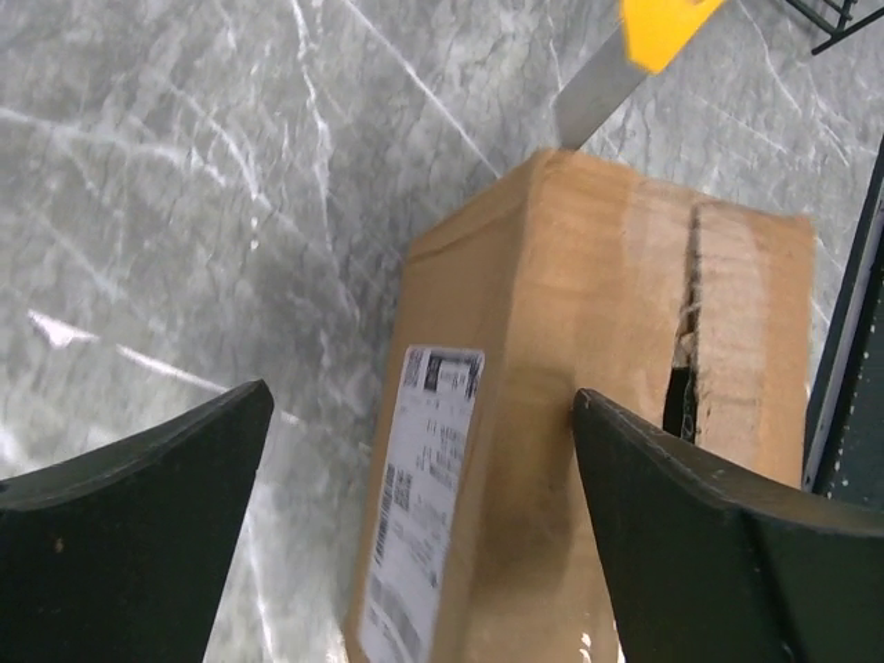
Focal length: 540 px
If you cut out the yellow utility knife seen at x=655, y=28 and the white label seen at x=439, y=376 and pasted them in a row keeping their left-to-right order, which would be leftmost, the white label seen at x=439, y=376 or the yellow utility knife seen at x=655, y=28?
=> the white label
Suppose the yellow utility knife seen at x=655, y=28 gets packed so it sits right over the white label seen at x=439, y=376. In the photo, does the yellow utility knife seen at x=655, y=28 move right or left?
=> left
